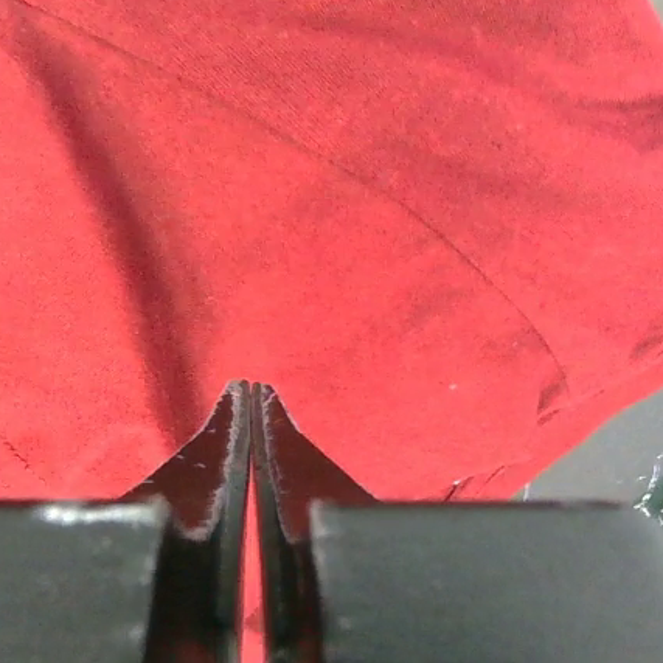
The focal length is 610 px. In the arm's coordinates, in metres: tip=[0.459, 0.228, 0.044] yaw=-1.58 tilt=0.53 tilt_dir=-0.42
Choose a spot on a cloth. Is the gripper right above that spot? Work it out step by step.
Cloth: pixel (86, 180)
Going straight down, the gripper lands at: (227, 346)
Gap right in the picture ~ -0.034 m
Gap up in the picture ~ 0.049 m
Picture right, in the arm's axes = (cos(yaw), sin(yaw)) = (cos(-1.58), sin(-1.58)) = (-0.009, -1.000)
Picture up, in the arm's axes = (-sin(yaw), cos(yaw)) = (1.000, -0.009)
Move = gap right * picture right + gap up * picture up = -0.034 * (-0.009, -1.000) + 0.049 * (1.000, -0.009) = (0.049, 0.034) m
New position = tip + move = (0.459, 0.228) + (0.049, 0.034) = (0.508, 0.262) m
Distance to move = sqrt(0.049**2 + 0.034**2) = 0.060 m
Lined up (within 0.02 m)? 0.060 >= 0.02, so no
